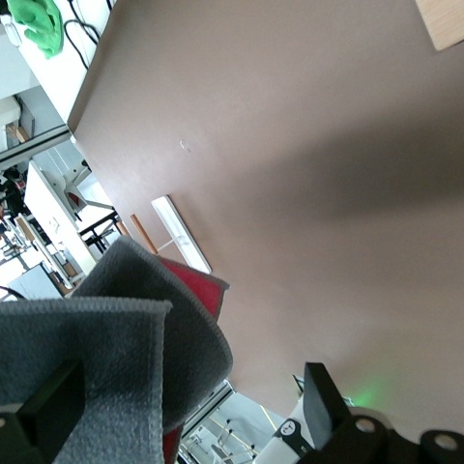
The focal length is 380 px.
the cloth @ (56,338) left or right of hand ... left
